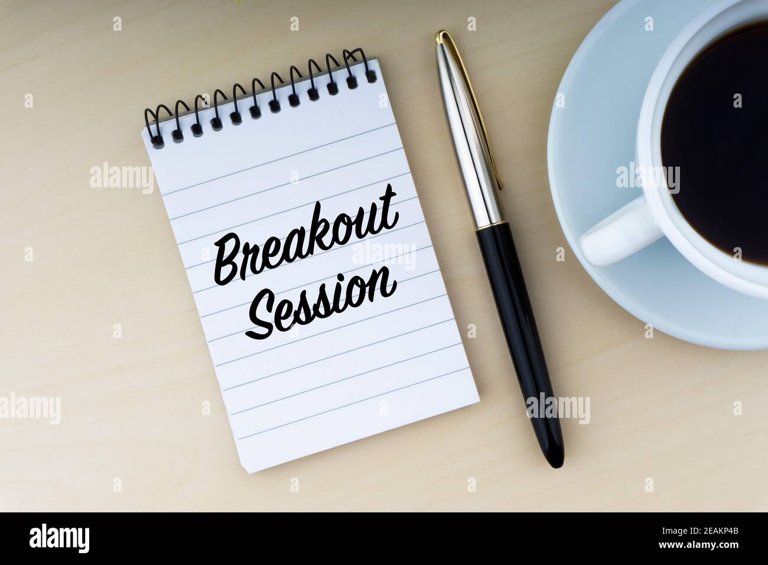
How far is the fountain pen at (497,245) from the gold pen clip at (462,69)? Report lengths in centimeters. Roughly 5.5 centimetres
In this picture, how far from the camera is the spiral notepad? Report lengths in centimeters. Roughly 24.2 centimetres
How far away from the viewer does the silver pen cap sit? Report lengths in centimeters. Roughly 23.4 centimetres
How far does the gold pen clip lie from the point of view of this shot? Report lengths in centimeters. Roughly 23.9 centimetres
